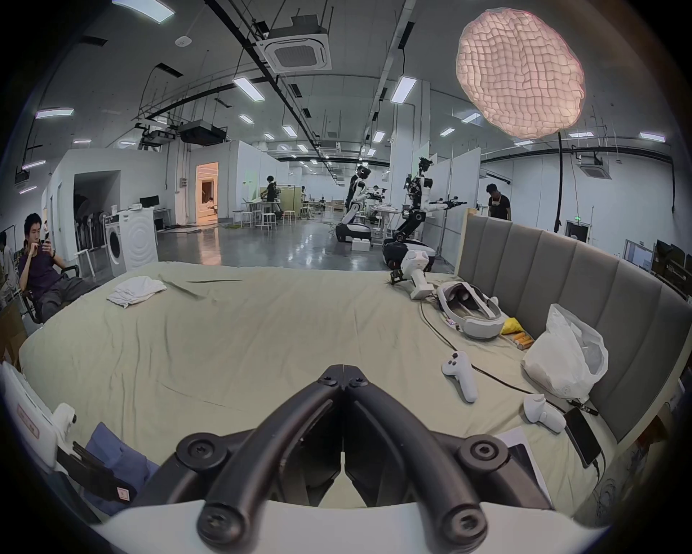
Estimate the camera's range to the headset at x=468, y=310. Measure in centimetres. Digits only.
64.8

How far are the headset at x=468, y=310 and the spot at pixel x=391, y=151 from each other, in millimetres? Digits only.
5969

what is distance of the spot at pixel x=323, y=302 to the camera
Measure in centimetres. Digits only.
68.9

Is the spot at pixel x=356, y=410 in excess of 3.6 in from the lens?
No.

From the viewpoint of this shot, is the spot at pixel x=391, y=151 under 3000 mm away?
No.

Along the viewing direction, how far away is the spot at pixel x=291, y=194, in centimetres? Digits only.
621.4

